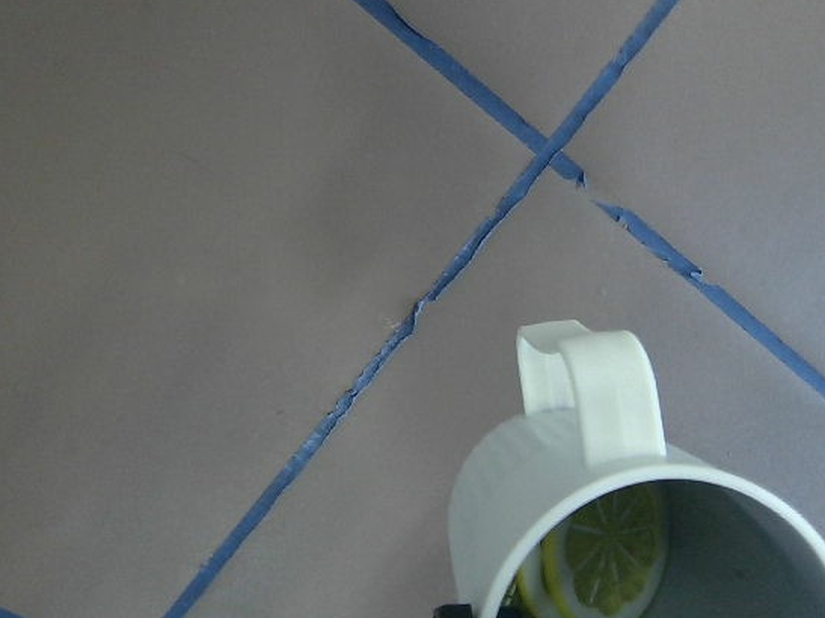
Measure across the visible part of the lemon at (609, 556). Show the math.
Actual size ≈ 3.9 cm
Edge pixels: (542, 556), (665, 556)
Size in pixels = 665 - 542 = 123 px
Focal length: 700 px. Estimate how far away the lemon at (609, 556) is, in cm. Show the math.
Distance = focal length × actual size / size in pixels = 700 × 3.9 / 123 = 22.2 cm
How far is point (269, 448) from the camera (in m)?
0.40
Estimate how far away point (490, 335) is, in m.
0.41
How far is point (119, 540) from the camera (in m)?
0.40
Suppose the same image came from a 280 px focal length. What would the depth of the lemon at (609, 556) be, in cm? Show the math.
Distance = focal length × actual size / size in pixels = 280 × 3.9 / 123 = 8.9 cm
